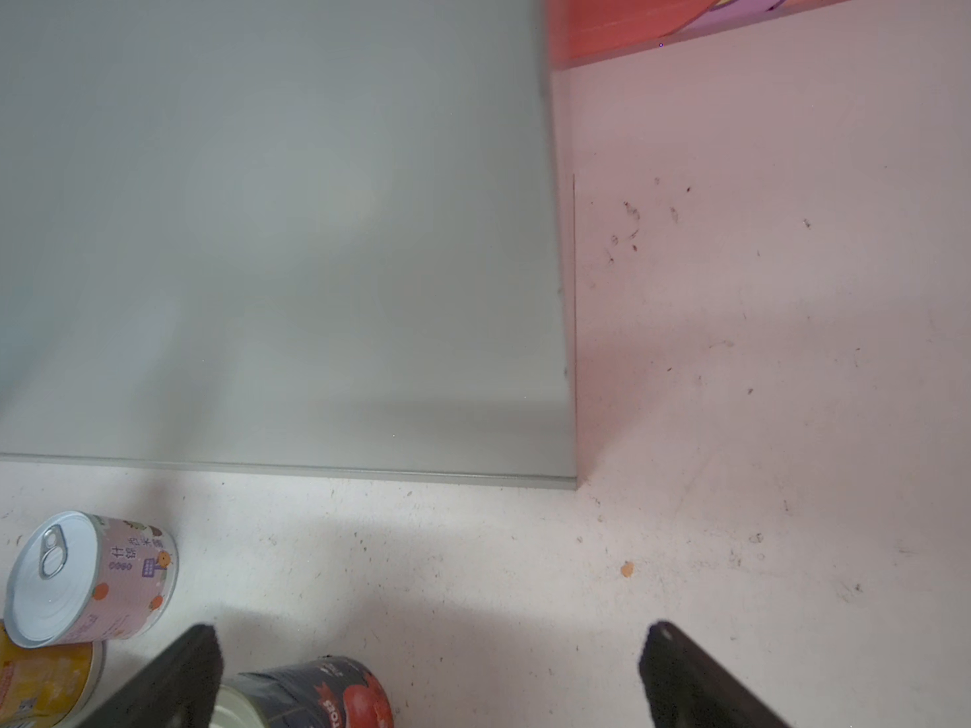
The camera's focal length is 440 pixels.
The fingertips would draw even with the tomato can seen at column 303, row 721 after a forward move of 0.04m.
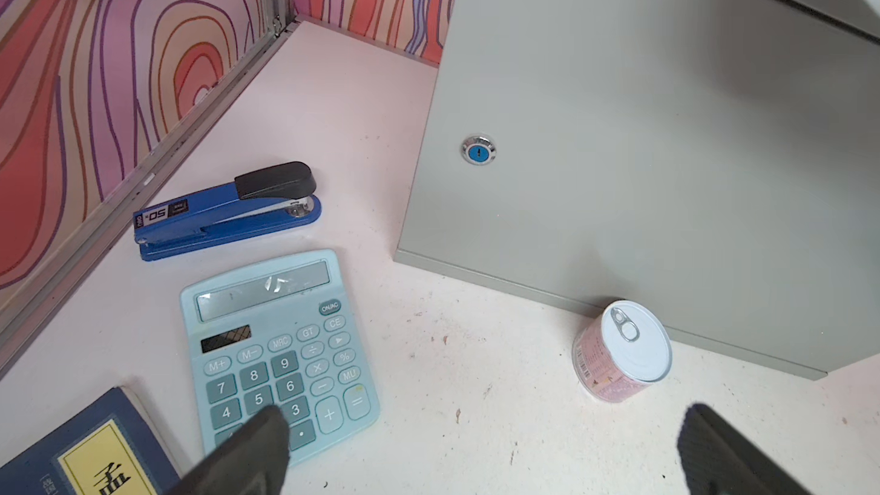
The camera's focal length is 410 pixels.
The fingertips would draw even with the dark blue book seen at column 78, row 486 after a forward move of 0.09m.
